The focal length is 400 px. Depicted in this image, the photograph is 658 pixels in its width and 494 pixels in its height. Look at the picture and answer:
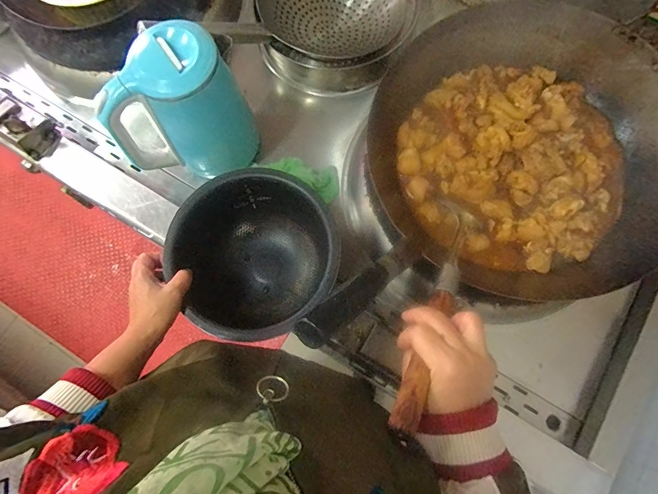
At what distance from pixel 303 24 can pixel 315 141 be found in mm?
232

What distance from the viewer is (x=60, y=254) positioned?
146.4 centimetres

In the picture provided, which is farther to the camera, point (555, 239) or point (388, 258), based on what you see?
point (555, 239)

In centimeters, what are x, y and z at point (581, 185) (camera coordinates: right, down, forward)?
(36.8, -9.0, 58.9)

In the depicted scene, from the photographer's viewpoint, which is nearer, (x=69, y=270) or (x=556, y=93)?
(x=556, y=93)

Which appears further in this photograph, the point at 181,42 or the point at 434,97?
the point at 434,97

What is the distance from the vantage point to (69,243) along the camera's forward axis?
1468 millimetres

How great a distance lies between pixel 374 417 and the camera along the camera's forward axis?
349 mm

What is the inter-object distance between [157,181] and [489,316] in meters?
0.617

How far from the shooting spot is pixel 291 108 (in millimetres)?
850

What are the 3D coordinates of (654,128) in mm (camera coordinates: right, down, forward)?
(453, -165, 566)

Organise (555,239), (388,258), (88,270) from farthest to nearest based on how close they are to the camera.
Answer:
(88,270), (555,239), (388,258)

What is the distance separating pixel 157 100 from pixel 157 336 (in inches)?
12.29

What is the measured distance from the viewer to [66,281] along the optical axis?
1449mm

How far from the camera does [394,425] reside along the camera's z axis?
326mm

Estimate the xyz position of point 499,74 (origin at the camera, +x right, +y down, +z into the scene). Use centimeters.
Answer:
(26.5, -26.9, 62.8)

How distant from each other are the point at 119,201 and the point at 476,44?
0.632 m

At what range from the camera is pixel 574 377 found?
25.00 inches

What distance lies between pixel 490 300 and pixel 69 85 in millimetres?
863

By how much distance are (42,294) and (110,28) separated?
116.1 cm

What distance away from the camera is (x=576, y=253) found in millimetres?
559

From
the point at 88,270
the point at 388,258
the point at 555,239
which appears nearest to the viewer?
the point at 388,258

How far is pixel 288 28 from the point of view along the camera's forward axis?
0.768m
